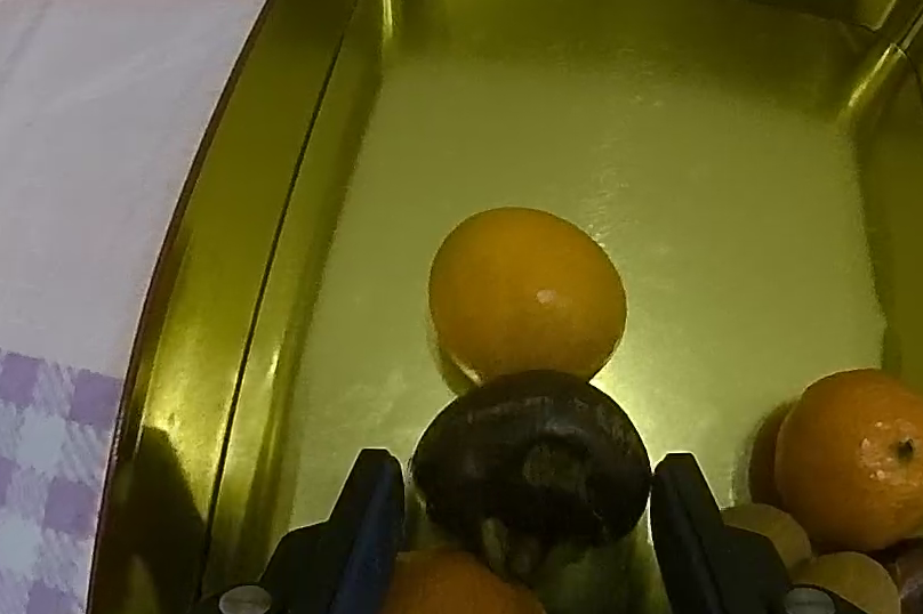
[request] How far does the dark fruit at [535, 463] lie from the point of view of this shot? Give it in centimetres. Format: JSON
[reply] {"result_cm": 10.2}
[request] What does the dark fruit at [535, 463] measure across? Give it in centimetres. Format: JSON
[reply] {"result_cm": 3.5}
